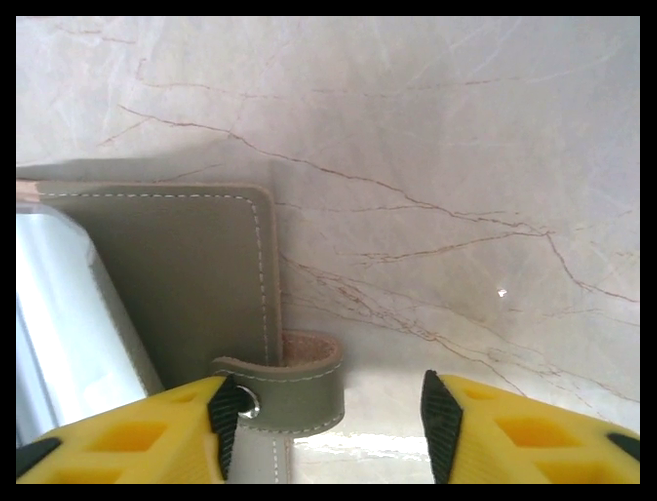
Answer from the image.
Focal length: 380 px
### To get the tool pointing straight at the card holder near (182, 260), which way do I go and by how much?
37 mm left, 29 mm up

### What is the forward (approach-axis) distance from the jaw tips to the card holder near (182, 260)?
16 mm

